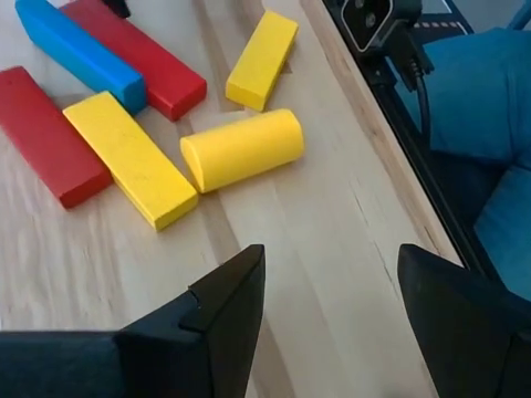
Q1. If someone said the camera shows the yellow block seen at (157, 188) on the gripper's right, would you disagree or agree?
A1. disagree

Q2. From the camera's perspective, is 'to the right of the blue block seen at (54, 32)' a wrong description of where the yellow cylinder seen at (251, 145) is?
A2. no

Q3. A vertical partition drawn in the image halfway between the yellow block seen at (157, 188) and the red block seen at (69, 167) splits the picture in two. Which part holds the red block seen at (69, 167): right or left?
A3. left

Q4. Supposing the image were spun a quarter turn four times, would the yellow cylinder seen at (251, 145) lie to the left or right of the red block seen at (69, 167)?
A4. right

